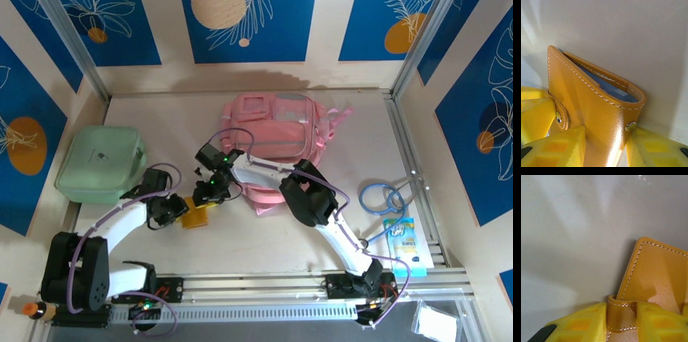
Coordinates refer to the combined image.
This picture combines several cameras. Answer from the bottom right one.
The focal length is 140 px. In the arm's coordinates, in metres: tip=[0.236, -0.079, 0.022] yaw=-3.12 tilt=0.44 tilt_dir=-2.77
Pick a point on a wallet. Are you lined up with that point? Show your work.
Wallet: pixel (668, 276)
Going straight down, the gripper lands at: (621, 309)
Gap right in the picture ≈ 0.031 m
Gap up in the picture ≈ 0.021 m
Picture right, in the arm's axes = (cos(yaw), sin(yaw)) = (cos(-3.12), sin(-3.12)) = (-1.000, -0.022)
Picture up, in the arm's axes = (-sin(yaw), cos(yaw)) = (0.022, -1.000)
Move = gap right · picture right + gap up · picture up = 0.031 · (-1.000, -0.022) + 0.021 · (0.022, -1.000) = (-0.031, -0.022) m
Goal = tip + move = (0.236, -0.079) + (-0.031, -0.022) = (0.205, -0.101) m
Distance to move = √((-0.031)² + (-0.022)²) = 0.038 m
Lined up (within 0.02 m)? 0.038 ≥ 0.02, so no
